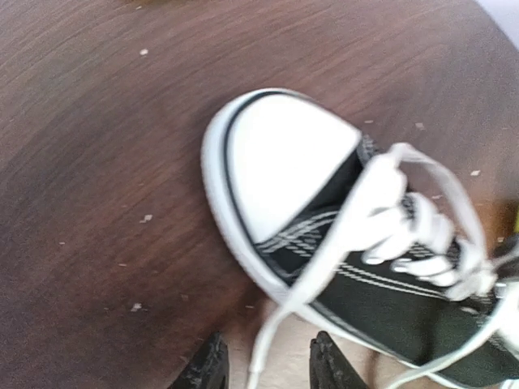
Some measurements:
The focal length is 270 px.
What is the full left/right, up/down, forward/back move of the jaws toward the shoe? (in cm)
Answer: right by 2.0, up by 3.7, forward by 3.3
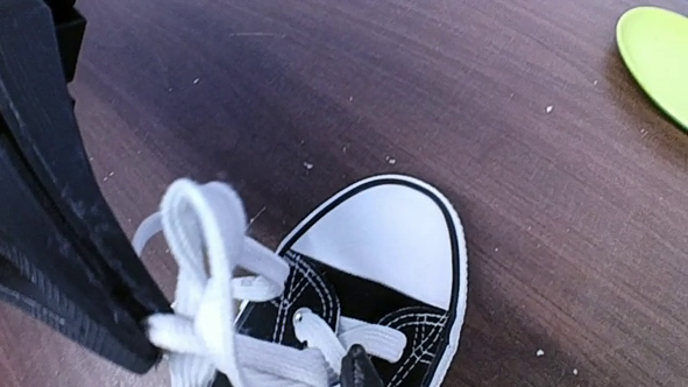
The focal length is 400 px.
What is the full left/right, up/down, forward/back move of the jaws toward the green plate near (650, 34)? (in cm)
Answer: right by 27.8, up by 7.8, forward by 20.3
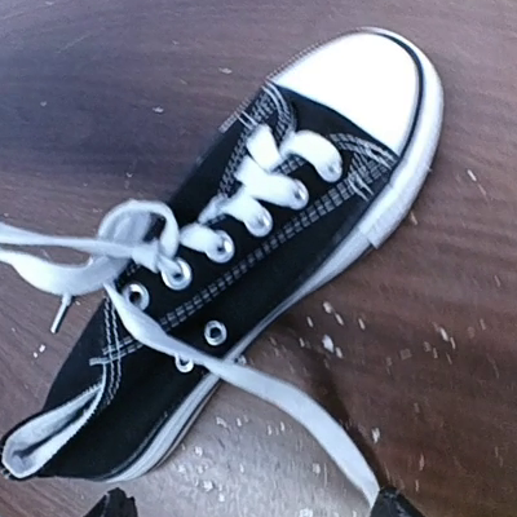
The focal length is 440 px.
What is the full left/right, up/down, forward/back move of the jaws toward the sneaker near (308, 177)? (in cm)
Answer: right by 2.1, up by 5.8, forward by 9.3
